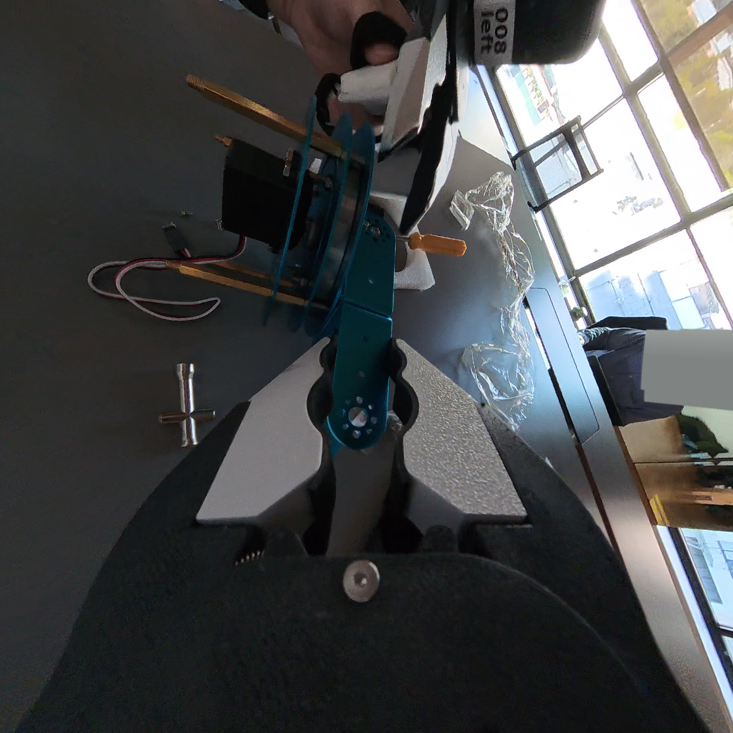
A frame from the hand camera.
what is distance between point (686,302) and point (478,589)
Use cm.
~369.4 centimetres
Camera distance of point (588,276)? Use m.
~3.031 metres
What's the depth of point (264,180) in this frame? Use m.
~0.124 metres
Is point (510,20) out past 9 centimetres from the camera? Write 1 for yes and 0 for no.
1
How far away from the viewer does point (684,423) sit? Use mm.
~3027 millimetres
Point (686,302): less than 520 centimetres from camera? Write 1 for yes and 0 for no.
1
